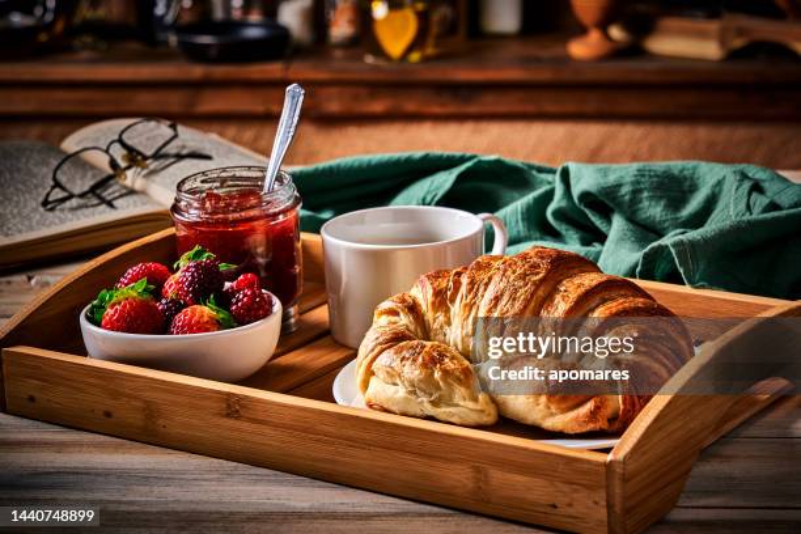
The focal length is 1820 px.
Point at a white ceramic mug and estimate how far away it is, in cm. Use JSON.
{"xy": [394, 257], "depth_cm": 97.3}
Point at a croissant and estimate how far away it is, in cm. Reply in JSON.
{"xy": [511, 287], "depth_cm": 88.1}
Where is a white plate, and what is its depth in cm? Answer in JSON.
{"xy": [356, 399], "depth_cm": 88.5}
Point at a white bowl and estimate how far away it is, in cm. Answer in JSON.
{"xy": [190, 347], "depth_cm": 90.9}
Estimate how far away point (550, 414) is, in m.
0.838
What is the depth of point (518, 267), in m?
0.887
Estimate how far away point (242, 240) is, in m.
0.999
